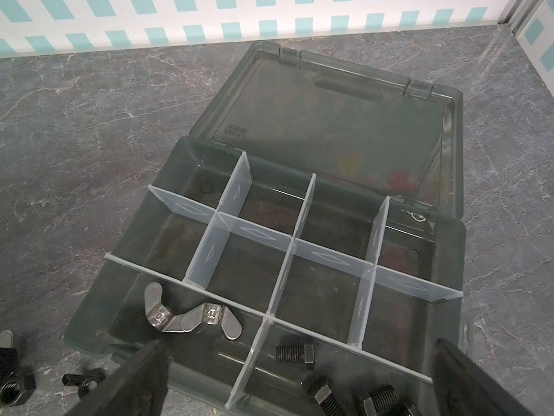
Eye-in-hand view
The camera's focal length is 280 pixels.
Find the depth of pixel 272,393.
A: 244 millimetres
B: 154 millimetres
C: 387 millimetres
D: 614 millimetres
A
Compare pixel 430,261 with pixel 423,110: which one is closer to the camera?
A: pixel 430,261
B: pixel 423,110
A
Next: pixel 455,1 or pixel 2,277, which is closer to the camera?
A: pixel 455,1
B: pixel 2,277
B
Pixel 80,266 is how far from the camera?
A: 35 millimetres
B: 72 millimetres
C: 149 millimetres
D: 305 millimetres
D
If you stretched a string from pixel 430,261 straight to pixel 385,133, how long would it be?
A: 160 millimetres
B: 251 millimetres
A
